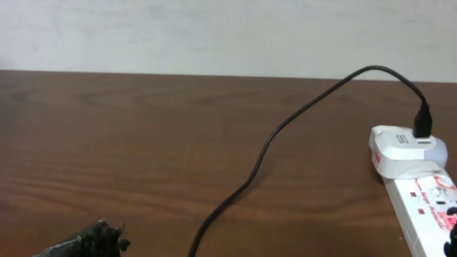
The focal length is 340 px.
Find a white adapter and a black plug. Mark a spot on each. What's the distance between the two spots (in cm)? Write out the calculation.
White adapter: pixel (409, 159), depth ≈ 33.0 cm
Black plug: pixel (423, 125), depth ≈ 33.8 cm
Difference across the image ≈ 3.8 cm
Depth difference = 33.8 - 33.0 = 0.8 cm
Total distance = √(difference across the image² + depth difference²) = √(3.8² + 0.8²) = 3.9 cm
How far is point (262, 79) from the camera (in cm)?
61.3
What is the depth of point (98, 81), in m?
0.605
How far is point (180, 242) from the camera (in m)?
0.298
